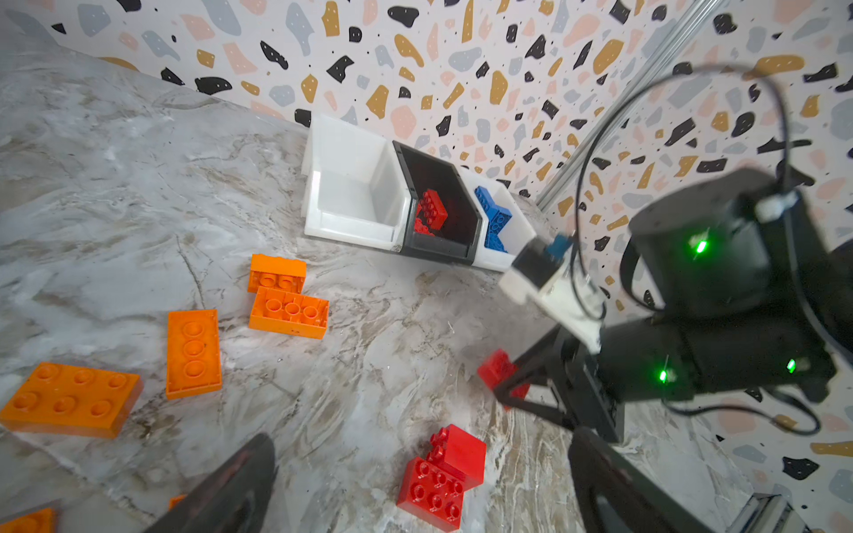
* **the orange brick at (x=193, y=367) major axis length:** 0.065 metres
* **closer: the orange brick at (x=193, y=367) or the blue lego at (x=499, y=215):** the orange brick
